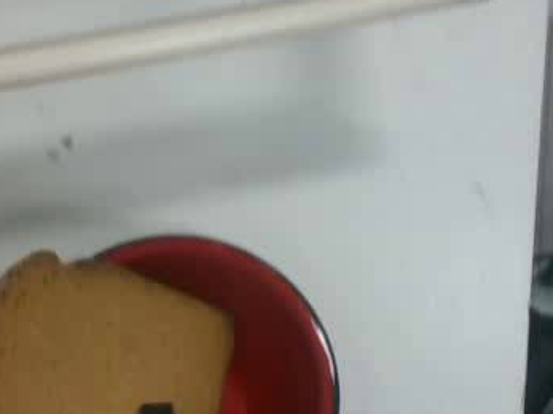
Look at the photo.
Give the 3D distance separating the toast at x=96, y=384 and the red bowl at x=278, y=394.
A: 31 millimetres
B: 106 millimetres
C: 47 millimetres
D: 70 millimetres
B

980 millimetres — is the toast at x=96, y=384 closer than that to the camera?
A: No
B: Yes
B

Distance of the red bowl at x=278, y=394 from the lens?
A: 515 millimetres
B: 244 millimetres
C: 1088 millimetres
A

Could you estimate how far the point at x=86, y=134 is from the camera?
A: 575 millimetres
B: 985 millimetres
A

How much is the distance from the point at x=101, y=397 to the point at x=161, y=147?
A: 25 millimetres
B: 92 millimetres
C: 48 millimetres
D: 177 millimetres
D

From where the camera is, is the point at x=64, y=260 the more distant one compared to the point at x=101, y=397?
A: Yes
B: No
A

How much is the distance from the point at x=552, y=117 to the point at x=322, y=69?
A: 1657 millimetres
B: 3415 millimetres
C: 804 millimetres
C

